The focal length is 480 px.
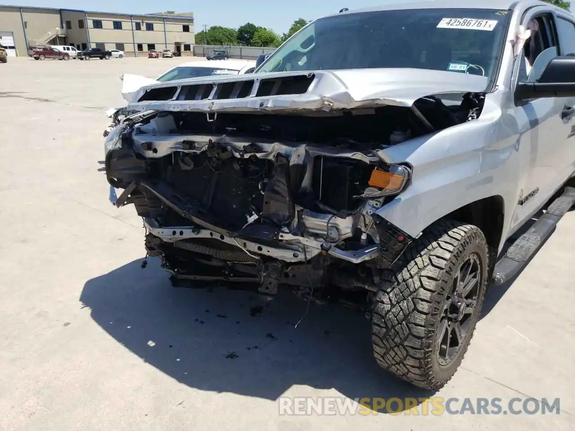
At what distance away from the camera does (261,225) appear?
254 cm

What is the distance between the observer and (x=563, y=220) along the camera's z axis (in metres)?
5.43

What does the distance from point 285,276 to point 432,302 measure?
0.80m

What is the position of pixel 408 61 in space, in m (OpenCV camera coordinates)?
(0.83, -1.06, 3.28)

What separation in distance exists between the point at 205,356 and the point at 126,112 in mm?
1660

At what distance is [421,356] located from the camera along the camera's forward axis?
7.88ft

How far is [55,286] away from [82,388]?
1389 millimetres

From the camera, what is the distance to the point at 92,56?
5234 centimetres

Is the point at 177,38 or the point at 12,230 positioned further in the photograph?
the point at 177,38

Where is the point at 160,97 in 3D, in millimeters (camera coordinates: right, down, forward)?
(-767, -713, 2869)

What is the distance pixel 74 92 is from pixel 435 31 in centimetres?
1839

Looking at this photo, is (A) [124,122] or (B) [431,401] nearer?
(B) [431,401]

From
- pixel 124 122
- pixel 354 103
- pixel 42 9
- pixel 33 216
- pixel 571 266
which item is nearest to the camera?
pixel 354 103

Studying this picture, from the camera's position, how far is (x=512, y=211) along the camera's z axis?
125 inches

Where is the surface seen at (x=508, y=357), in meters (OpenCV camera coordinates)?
(1.37, 0.88, 2.95)

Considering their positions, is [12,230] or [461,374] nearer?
[461,374]

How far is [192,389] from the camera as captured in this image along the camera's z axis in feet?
8.75

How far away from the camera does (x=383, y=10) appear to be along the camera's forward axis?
3.83 m

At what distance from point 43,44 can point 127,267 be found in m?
65.4

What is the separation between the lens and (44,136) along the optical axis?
9.64m

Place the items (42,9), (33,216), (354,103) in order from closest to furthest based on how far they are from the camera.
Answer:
(354,103)
(33,216)
(42,9)

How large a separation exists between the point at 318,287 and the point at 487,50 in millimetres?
1921

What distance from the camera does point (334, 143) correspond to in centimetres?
244
